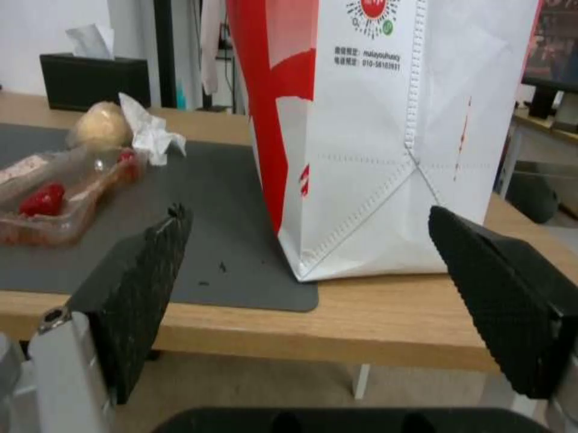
- Which is nearer to the camera, would you say: the point at [206, 388] or the point at [368, 112]?
a) the point at [368, 112]
b) the point at [206, 388]
- a)
- Camera distance of the point at [26, 35]?
a) 42 cm
b) 80 cm
- b)
- How far are the point at [250, 61] and the point at [26, 35] from each other?
a) 180 cm
b) 44 cm
c) 89 cm
- c)
- How far off is the point at [413, 102] from whoever took this picture?
a) 193 cm
b) 99 cm
c) 26 cm
d) 51 cm
- c)
- Where along the depth axis is the point at [341, 211], counting from the camera?
a) 28 cm
b) 19 cm
- a)
